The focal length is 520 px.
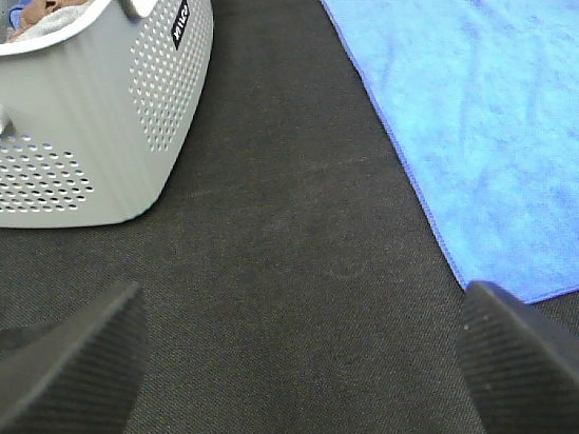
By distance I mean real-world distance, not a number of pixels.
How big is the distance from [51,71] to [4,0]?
1.186 ft

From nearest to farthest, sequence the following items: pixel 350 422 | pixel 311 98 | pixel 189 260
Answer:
pixel 350 422 < pixel 189 260 < pixel 311 98

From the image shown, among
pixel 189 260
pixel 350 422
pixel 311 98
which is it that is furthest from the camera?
pixel 311 98

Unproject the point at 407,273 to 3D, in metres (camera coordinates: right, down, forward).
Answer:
(0.093, 0.044, 0.411)

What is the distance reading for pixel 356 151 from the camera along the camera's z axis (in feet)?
1.616

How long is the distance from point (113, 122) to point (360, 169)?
22.0cm

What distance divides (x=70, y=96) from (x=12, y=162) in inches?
3.28

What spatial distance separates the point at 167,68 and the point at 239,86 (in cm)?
12.5

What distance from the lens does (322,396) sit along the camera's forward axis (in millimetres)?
360

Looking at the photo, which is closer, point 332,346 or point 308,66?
point 332,346

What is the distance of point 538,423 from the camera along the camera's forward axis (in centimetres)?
8.9

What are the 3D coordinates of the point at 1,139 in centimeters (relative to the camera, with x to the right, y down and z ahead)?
(-19.6, -5.3, 36.0)

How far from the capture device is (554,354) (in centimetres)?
8.6

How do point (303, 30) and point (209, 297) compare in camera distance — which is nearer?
point (209, 297)

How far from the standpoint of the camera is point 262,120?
1.723ft

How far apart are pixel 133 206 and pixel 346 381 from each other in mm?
223

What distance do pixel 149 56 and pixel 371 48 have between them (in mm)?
280

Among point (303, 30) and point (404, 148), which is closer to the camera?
point (404, 148)

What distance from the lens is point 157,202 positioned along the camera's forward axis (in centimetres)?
46.9

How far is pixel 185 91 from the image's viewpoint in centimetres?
49.3

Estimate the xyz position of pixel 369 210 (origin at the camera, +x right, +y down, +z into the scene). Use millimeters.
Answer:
(70, -6, 450)

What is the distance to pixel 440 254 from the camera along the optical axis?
419 mm

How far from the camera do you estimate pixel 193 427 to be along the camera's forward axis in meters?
0.354
